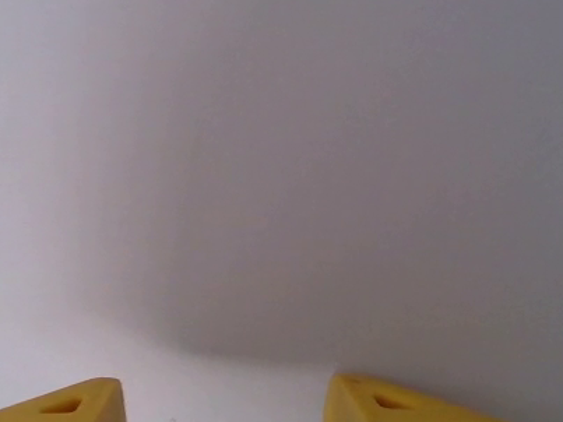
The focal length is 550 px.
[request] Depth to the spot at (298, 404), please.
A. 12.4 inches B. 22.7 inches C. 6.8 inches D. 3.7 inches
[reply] D
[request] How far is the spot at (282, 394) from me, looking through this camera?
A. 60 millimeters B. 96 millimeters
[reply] B
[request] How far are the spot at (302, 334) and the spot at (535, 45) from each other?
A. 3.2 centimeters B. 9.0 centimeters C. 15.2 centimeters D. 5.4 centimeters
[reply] D
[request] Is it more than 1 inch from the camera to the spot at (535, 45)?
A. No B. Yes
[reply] B
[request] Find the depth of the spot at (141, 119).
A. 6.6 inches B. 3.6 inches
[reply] B
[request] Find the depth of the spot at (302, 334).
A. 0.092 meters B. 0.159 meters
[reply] A
